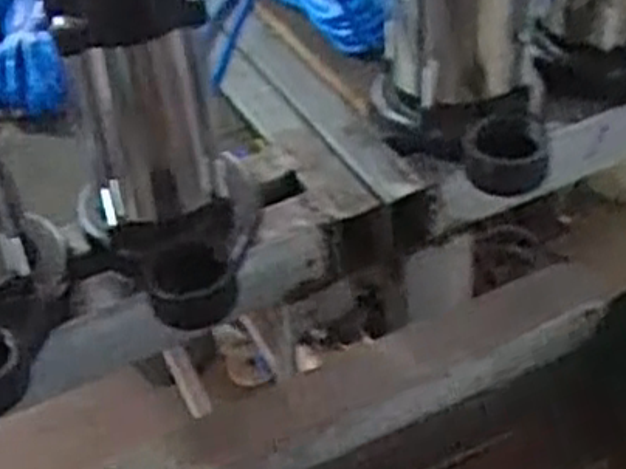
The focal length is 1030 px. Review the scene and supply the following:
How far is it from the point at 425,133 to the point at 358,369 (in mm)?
211

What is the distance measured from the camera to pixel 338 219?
0.714 metres

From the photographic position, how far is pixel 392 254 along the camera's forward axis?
0.769 m

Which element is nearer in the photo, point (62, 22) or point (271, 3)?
point (62, 22)

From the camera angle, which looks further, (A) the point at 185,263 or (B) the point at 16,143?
(B) the point at 16,143

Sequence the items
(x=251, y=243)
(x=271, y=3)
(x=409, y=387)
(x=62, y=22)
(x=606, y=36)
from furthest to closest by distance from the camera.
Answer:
(x=271, y=3) → (x=606, y=36) → (x=251, y=243) → (x=409, y=387) → (x=62, y=22)

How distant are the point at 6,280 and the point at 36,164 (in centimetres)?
21.6

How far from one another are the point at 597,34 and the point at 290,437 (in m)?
0.394

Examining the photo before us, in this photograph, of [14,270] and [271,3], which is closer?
[14,270]

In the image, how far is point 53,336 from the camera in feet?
2.104

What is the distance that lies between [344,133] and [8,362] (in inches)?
12.70

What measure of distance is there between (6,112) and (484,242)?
850 mm

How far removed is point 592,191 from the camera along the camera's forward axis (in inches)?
69.71

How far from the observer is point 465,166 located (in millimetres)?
735

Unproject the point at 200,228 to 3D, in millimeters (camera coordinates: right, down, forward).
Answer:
(-73, -4, 665)

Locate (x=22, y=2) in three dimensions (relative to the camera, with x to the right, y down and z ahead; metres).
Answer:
(-0.254, -0.204, 0.884)

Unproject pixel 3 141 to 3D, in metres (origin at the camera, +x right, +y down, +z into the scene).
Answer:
(-0.256, -0.077, 0.835)

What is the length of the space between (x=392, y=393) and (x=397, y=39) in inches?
10.81

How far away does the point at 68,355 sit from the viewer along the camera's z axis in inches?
25.78

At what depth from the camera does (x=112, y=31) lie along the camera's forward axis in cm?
57.0

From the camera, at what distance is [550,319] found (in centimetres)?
65.7

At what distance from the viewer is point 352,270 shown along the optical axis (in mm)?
743

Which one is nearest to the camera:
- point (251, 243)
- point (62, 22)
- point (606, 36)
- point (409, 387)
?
point (62, 22)
